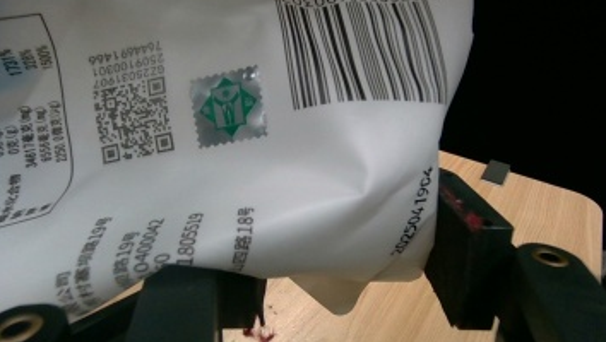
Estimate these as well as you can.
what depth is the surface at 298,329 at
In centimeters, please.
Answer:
22.1 cm
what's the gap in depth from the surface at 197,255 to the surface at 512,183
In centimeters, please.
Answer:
30.2 cm
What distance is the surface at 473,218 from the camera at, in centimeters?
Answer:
7.0 cm
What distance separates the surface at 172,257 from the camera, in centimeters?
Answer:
6.3 cm
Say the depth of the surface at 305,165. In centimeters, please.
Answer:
6.7 cm
